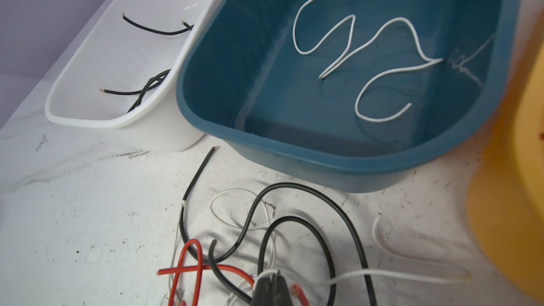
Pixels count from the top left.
To put the white bin seen at (123, 54) dead centre, is aiming the camera a bit more to the right the correct fix? no
If you cut the photo in half but wanted to keep the part of the white bin seen at (123, 54), which half would you keep, right or left? left
